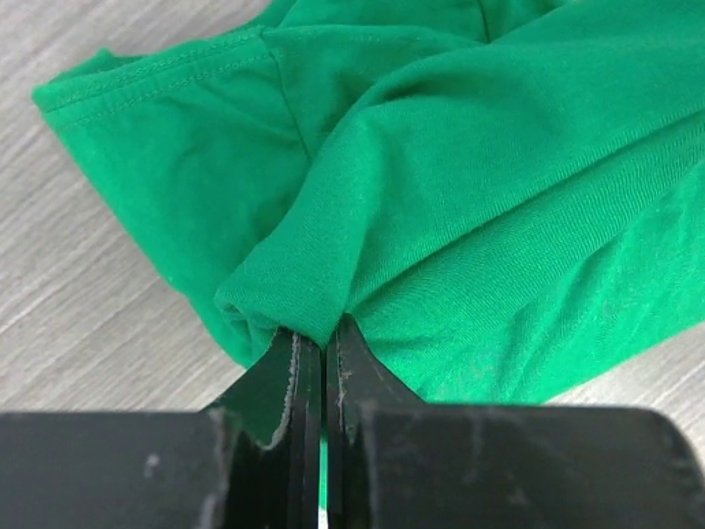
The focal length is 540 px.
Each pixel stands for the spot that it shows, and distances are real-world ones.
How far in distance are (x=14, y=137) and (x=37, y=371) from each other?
3.86 inches

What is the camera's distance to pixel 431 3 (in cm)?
21.0

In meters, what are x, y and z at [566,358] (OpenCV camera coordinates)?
(0.078, 0.034, 0.199)

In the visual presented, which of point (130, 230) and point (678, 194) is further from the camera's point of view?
point (130, 230)

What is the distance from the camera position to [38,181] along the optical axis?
0.21 meters

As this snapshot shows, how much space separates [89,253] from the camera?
8.64 inches

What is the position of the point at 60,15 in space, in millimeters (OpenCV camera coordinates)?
(-117, -100, 207)

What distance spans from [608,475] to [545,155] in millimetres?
101

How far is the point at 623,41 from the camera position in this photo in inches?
4.84

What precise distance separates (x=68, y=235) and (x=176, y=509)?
8.57 inches

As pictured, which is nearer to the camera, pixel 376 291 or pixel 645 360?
pixel 376 291

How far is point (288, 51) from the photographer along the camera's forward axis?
205 mm

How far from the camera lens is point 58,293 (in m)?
0.22

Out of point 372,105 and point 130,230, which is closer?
point 372,105

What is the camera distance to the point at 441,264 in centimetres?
13.4

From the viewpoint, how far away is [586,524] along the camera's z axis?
31 millimetres

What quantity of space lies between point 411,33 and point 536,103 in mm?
93

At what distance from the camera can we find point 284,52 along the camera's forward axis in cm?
20.5

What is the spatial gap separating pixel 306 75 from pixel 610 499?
19.7cm

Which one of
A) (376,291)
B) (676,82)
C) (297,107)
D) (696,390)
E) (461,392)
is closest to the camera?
(676,82)

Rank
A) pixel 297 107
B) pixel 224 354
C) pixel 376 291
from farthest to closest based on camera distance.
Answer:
1. pixel 224 354
2. pixel 297 107
3. pixel 376 291

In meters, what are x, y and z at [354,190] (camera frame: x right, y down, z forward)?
(0.000, -0.019, 0.137)

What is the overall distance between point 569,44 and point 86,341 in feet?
0.68
